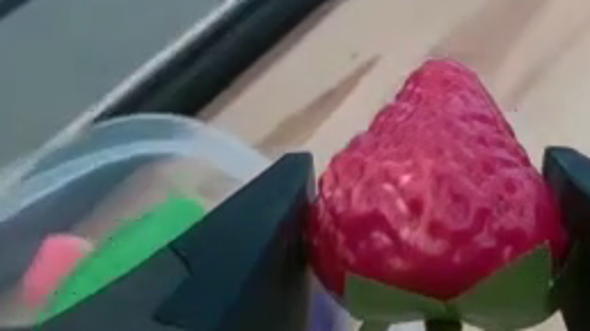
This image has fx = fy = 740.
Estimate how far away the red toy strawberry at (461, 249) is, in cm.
8.7
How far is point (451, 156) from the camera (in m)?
0.087
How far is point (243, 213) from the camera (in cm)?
8.3
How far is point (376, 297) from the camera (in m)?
0.085
